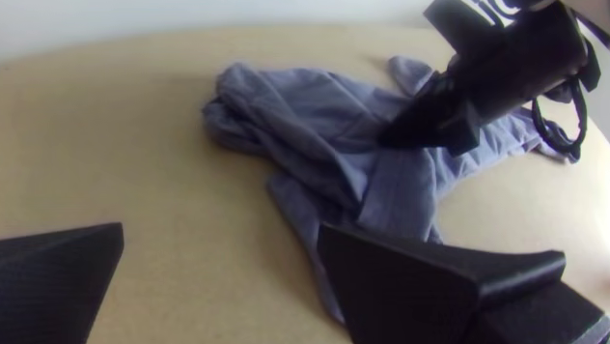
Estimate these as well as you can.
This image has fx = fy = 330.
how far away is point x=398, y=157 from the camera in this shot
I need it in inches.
11.8 inches
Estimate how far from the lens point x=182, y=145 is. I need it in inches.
12.4 inches
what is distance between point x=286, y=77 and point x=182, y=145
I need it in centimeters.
14.3 centimeters
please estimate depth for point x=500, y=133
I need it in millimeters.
391 millimeters
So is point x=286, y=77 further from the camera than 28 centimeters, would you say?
Yes
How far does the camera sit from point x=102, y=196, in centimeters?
25.9 centimeters
